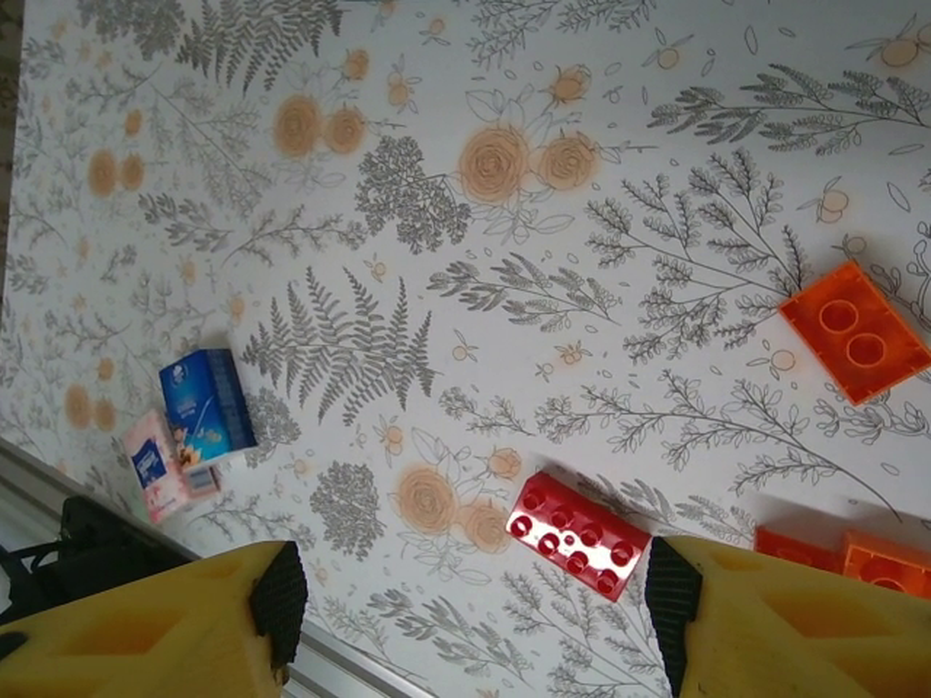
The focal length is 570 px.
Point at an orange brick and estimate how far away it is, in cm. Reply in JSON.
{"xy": [777, 541], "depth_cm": 24.6}
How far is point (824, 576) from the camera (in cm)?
7.3
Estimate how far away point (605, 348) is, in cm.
28.1
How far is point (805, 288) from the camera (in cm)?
22.1
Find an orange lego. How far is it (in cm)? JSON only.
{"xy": [841, 316], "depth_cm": 21.7}
